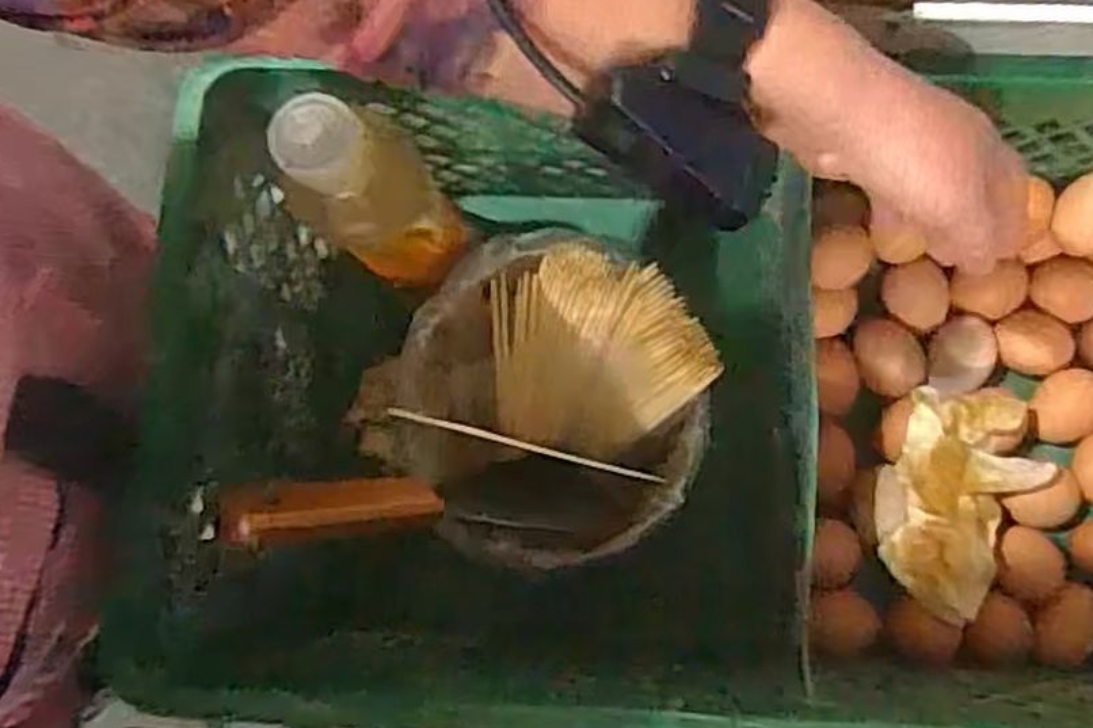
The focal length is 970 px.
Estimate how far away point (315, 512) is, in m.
0.46
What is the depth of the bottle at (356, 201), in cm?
50.4
